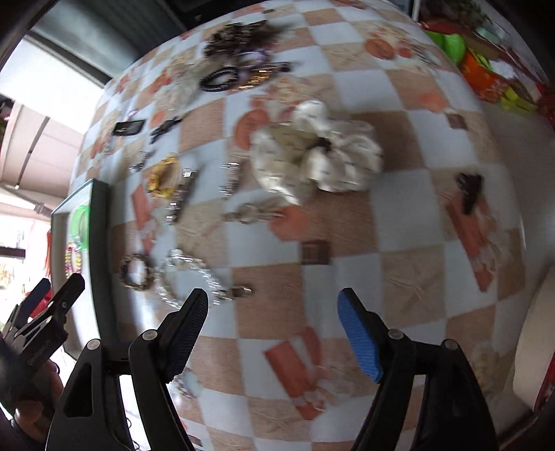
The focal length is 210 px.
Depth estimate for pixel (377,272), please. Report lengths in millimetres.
153
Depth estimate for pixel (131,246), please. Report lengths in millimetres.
224
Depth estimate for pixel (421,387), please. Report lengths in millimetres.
124
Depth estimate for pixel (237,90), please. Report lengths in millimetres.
208
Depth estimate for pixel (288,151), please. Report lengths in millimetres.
145
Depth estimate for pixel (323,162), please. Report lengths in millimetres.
134
